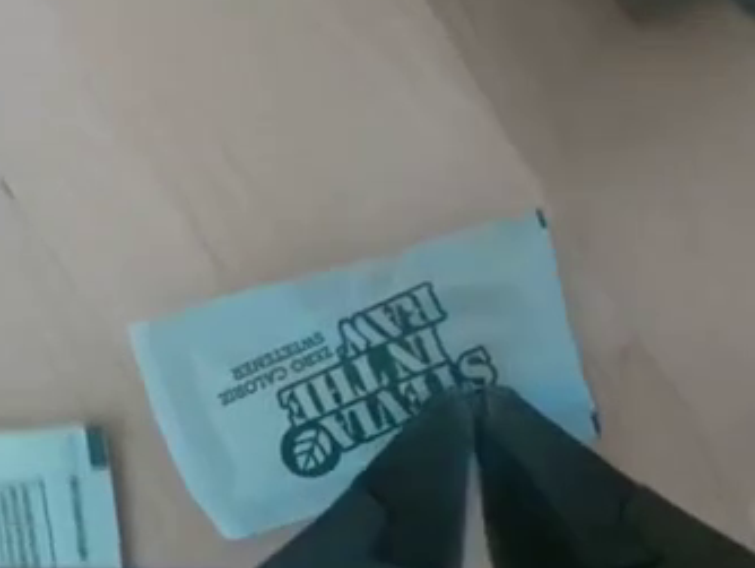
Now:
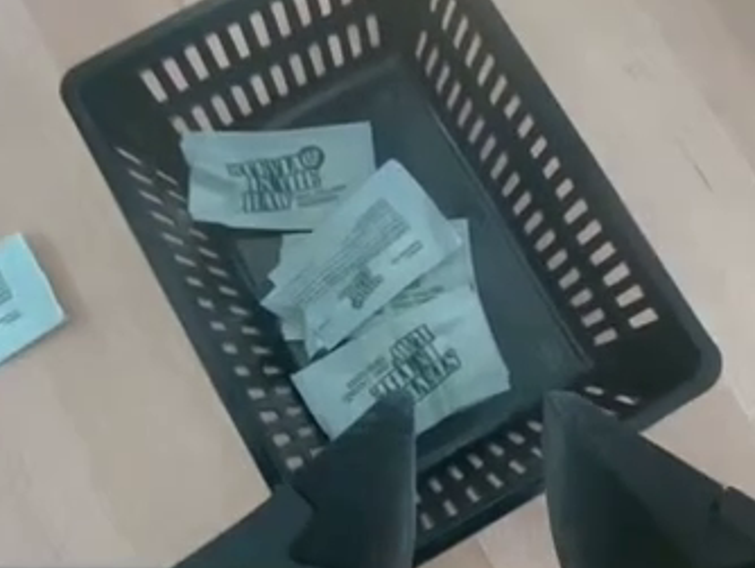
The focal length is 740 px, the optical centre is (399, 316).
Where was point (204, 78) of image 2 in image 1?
out of view
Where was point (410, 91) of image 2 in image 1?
out of view
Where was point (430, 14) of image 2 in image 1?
out of view
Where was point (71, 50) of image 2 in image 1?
out of view
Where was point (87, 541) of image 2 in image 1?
out of view
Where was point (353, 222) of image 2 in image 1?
out of view
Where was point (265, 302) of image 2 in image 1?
out of view
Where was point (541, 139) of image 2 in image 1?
out of view
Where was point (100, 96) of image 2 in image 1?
out of view
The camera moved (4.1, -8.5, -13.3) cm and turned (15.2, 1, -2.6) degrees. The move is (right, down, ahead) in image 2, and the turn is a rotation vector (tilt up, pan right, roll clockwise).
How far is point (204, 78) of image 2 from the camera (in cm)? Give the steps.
Same point in image 1: out of view, so can't triangulate
Depth by eye ≈ 21.7 cm
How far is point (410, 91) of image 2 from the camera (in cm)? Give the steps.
Same point in image 1: out of view, so can't triangulate
Depth by eye ≈ 24.7 cm
